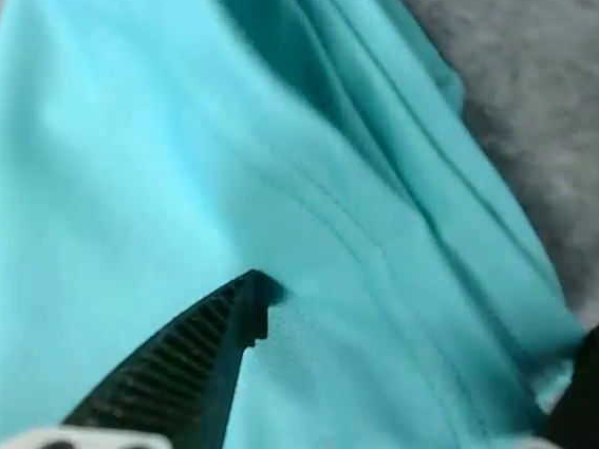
The distance from the camera to pixel (125, 127) is 12.0 cm.
The estimated depth of pixel (441, 91) from the camera is 10.4 cm.
From the lens, the teal shirt located at (124, 166) is about 12.4 cm away.
The z-distance from the camera to pixel (325, 67) is 10.5 cm.
Pixel (543, 103) and the teal shirt located at (124, 166) are 10.3 cm apart.
